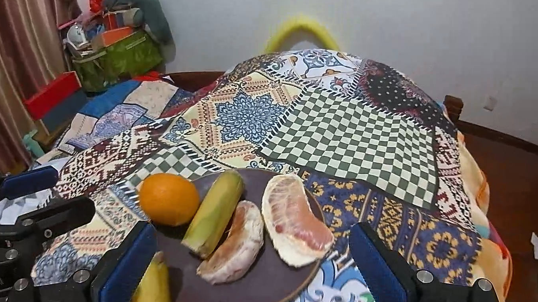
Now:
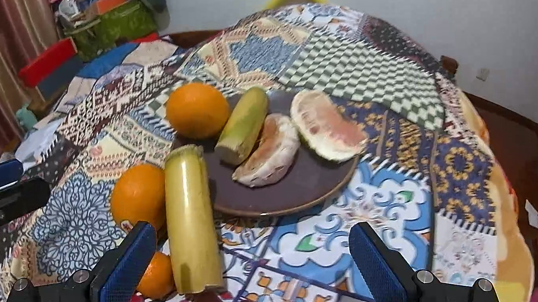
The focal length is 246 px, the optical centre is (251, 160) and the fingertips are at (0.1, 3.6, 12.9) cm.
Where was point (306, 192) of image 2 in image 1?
[261, 297]
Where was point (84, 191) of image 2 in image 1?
[71, 262]
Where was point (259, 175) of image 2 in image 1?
[218, 276]
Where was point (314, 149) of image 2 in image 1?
[276, 250]
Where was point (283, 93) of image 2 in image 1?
[262, 170]
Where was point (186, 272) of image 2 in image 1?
out of view
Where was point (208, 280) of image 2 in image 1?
out of view
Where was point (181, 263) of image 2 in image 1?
out of view
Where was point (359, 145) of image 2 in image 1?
[324, 248]
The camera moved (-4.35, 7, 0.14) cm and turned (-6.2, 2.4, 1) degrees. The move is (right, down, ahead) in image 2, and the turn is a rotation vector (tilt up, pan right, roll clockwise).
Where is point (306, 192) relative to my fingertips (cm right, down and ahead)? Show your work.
In image 1: (261, 297)
Lens distortion: too large to triangulate
Depth by eye: about 20.0 cm
Right of the camera: about 4.6 cm
Down from the camera: about 2.7 cm
Offset = (right, down, depth) - fingertips = (4.6, 2.7, 20.0) - (0.1, 3.6, 12.9) = (4.5, -0.9, 7.1) cm
Between the fingers? no
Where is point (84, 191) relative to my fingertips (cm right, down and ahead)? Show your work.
In image 1: (71, 262)
Lens distortion: too large to triangulate
Depth by eye: about 21.9 cm
Right of the camera: about -17.9 cm
Down from the camera: about 3.4 cm
Offset = (right, down, depth) - fingertips = (-17.9, 3.4, 21.9) - (0.1, 3.6, 12.9) = (-18.0, -0.2, 9.0) cm
Between the fingers? no
